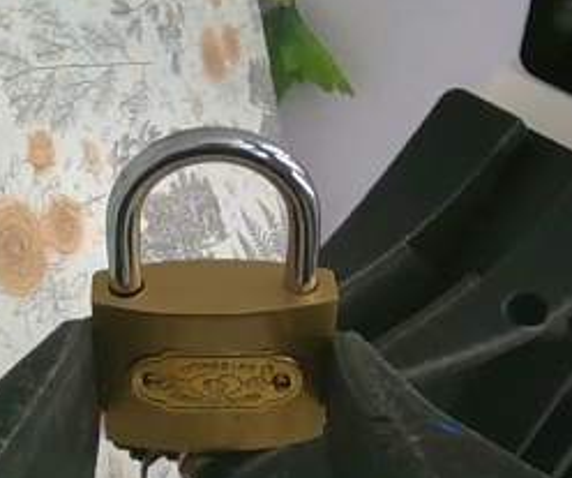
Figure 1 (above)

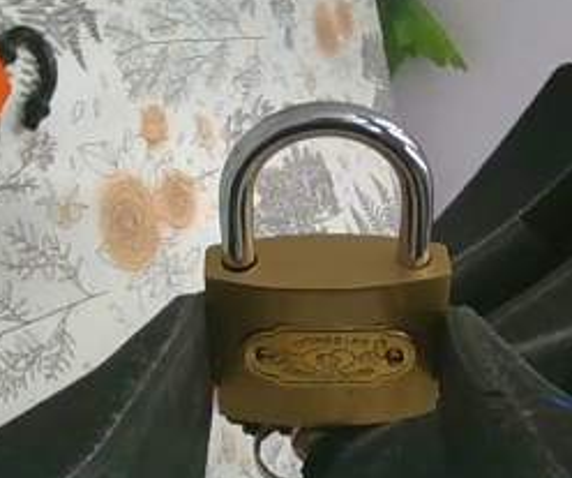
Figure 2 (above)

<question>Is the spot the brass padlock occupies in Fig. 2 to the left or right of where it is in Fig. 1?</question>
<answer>Right</answer>
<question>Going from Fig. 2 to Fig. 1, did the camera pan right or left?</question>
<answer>Right</answer>
